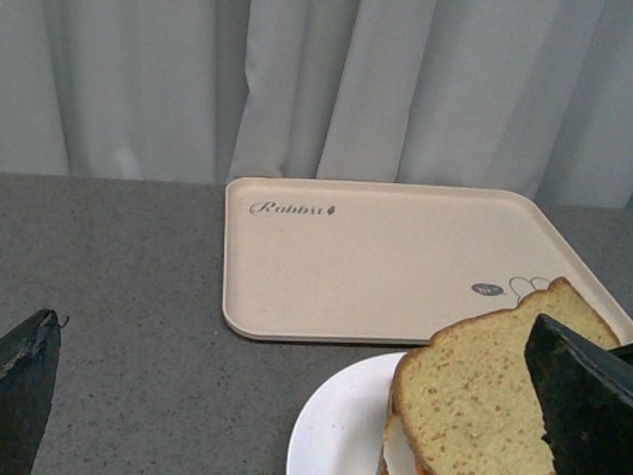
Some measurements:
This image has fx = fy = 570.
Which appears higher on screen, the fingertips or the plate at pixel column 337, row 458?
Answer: the fingertips
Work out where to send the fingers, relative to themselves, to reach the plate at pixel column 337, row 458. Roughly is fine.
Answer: 2 inches to the right, 10 inches down and 7 inches forward
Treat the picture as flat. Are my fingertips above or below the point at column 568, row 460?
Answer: above
